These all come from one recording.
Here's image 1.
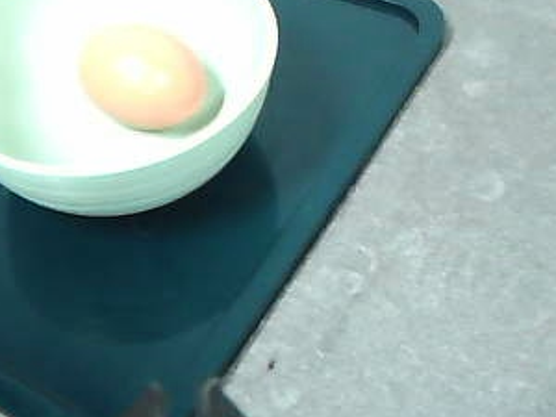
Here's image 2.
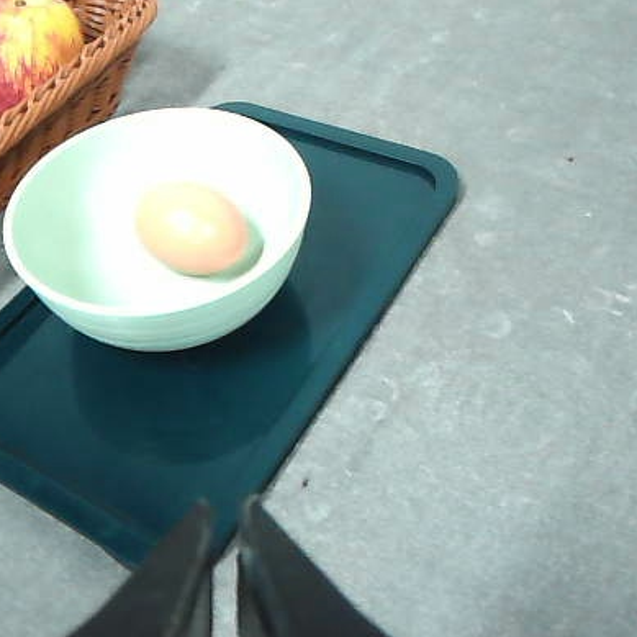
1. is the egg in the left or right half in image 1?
Left
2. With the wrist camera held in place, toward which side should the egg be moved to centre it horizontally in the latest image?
Right
